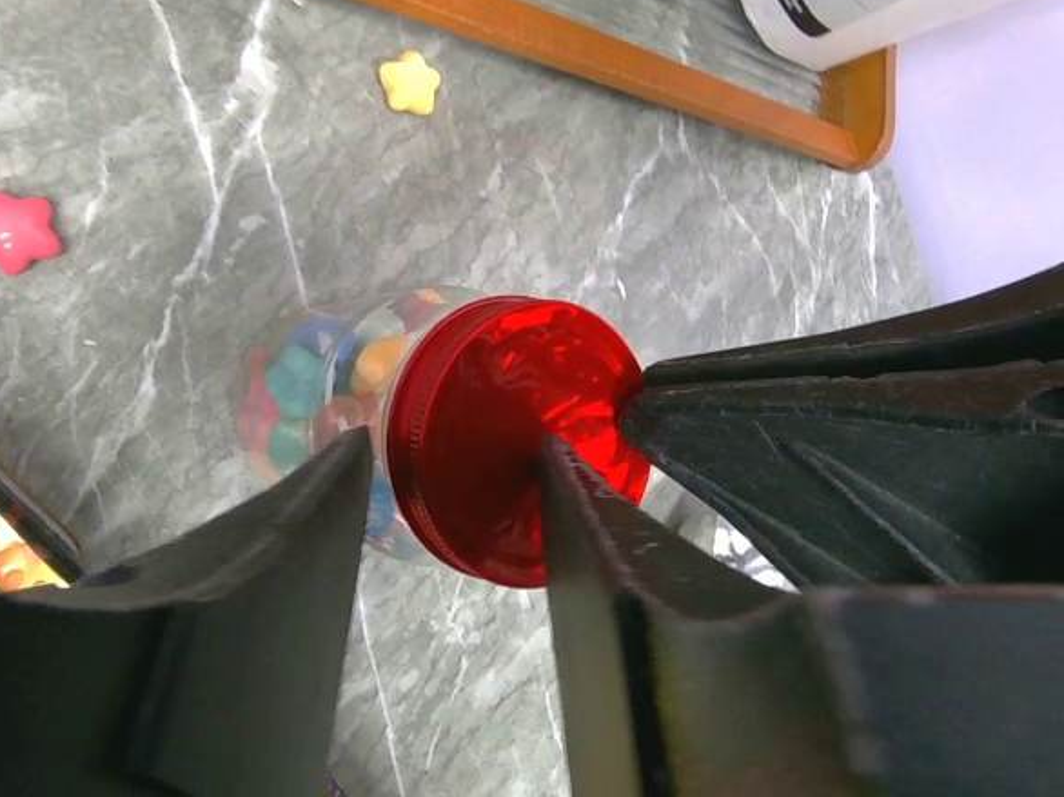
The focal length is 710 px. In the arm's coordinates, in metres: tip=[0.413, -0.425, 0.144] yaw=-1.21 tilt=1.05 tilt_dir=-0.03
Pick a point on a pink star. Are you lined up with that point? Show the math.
Pink star: pixel (8, 226)
Going straight down, the gripper lands at: (452, 450)
Error right in the image ≈ -0.083 m
Error up in the image ≈ 0.059 m
Image right, in the arm's axes = (cos(yaw), sin(yaw)) = (cos(-1.21), sin(-1.21)) = (0.353, -0.936)
Image up, in the arm's axes = (-sin(yaw), cos(yaw)) = (0.936, 0.353)
Move = error right · image right + error up · image up = -0.083 · (0.353, -0.936) + 0.059 · (0.936, 0.353) = (0.026, 0.099) m
Goal = tip + move = (0.413, -0.425) + (0.026, 0.099) = (0.439, -0.326) m
Distance to move = √(0.026² + 0.099²) = 0.102 m
Lined up (within 0.02 m)? 0.102 ≥ 0.02, so no
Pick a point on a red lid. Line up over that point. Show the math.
Red lid: pixel (512, 371)
Going straight down, the gripper lands at: (452, 450)
Error right in the image ≈ 0.010 m
Error up in the image ≈ 0.017 m
Image right, in the arm's axes = (cos(yaw), sin(yaw)) = (cos(-1.21), sin(-1.21)) = (0.353, -0.936)
Image up, in the arm's axes = (-sin(yaw), cos(yaw)) = (0.936, 0.353)
Move = error right · image right + error up · image up = 0.010 · (0.353, -0.936) + 0.017 · (0.936, 0.353) = (0.019, -0.003) m
Goal = tip + move = (0.413, -0.425) + (0.019, -0.003) = (0.432, -0.428) m
Distance to move = √(0.019² + (-0.003)²) = 0.019 m
Lined up before moving (within 0.02 m)? 0.019 < 0.02, so yes
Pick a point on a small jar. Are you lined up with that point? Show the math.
Small jar: pixel (460, 378)
Going straight down, the gripper lands at: (452, 450)
Error right in the image ≈ -0.003 m
Error up in the image ≈ 0.015 m
Image right, in the arm's axes = (cos(yaw), sin(yaw)) = (cos(-1.21), sin(-1.21)) = (0.353, -0.936)
Image up, in the arm's axes = (-sin(yaw), cos(yaw)) = (0.936, 0.353)
Move = error right · image right + error up · image up = -0.003 · (0.353, -0.936) + 0.015 · (0.936, 0.353) = (0.013, 0.008) m
Goal = tip + move = (0.413, -0.425) + (0.013, 0.008) = (0.426, -0.417) m
Distance to move = √(0.013² + 0.008²) = 0.015 m
Lined up (within 0.02 m)? 0.015 < 0.02, so yes
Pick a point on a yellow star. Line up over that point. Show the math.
Yellow star: pixel (413, 84)
Going straight down, the gripper lands at: (452, 450)
Error right in the image ≈ 0.042 m (measured parallel to the ground, though from here the point appears left of the landing spot)
Error up in the image ≈ 0.129 m
Image right, in the arm's axes = (cos(yaw), sin(yaw)) = (cos(-1.21), sin(-1.21)) = (0.353, -0.936)
Image up, in the arm's axes = (-sin(yaw), cos(yaw)) = (0.936, 0.353)
Move = error right · image right + error up · image up = 0.042 · (0.353, -0.936) + 0.129 · (0.936, 0.353) = (0.136, 0.006) m
Goal = tip + move = (0.413, -0.425) + (0.136, 0.006) = (0.549, -0.419) m
Distance to move = √(0.136² + 0.006²) = 0.136 m
Lined up before moving (within 0.02 m)? 0.136 ≥ 0.02, so no
